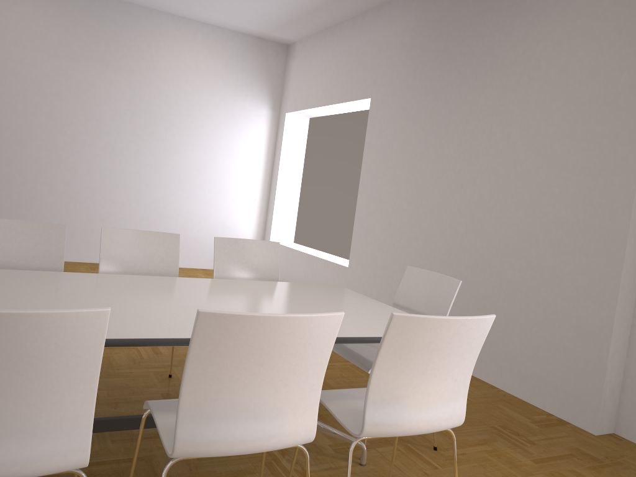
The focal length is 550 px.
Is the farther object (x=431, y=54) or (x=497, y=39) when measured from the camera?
(x=431, y=54)

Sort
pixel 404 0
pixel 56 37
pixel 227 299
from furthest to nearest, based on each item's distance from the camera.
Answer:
pixel 56 37 → pixel 404 0 → pixel 227 299

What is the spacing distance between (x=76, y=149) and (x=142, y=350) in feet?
13.6

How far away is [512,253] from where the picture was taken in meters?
4.23

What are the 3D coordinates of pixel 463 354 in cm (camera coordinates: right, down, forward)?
(54, 47, 204)

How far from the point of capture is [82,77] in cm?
712

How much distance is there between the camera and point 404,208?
5.47m

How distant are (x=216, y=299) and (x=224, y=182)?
565 centimetres

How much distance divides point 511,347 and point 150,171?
5.42m

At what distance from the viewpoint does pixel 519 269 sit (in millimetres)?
4153

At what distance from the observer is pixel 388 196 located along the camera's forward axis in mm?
5730

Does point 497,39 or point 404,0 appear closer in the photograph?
point 497,39

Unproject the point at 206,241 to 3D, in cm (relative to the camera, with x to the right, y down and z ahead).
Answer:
(-165, 22, 813)

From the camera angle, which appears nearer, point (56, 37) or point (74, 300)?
point (74, 300)

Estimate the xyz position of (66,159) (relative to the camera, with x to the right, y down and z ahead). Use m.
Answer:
(-3.26, -0.87, 7.14)

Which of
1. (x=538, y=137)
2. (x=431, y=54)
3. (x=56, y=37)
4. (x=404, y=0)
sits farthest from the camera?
(x=56, y=37)

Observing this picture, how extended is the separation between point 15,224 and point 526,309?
11.3 ft

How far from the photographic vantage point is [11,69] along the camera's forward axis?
22.1 feet

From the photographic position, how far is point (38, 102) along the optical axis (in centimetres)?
693

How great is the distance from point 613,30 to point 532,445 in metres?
2.71

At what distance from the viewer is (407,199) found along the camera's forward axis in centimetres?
545

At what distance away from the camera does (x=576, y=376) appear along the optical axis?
3.66m

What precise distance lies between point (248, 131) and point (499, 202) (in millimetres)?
4755
